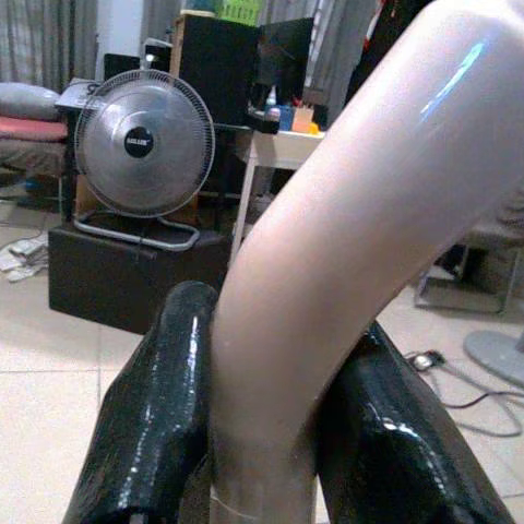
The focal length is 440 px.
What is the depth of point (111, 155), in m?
1.20
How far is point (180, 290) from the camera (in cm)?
7.8
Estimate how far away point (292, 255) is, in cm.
5.9
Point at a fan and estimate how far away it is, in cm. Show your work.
Pixel: (144, 131)
Endpoints: (75, 143), (208, 169)
Size in pixels = sqrt((208 - 75)^2 + (169 - 143)^2) = 136 px
Actual size ≈ 37.2 cm
Depth = focal length * actual size / size in pixels = 440 * 37.2 / 136 = 120.4 cm
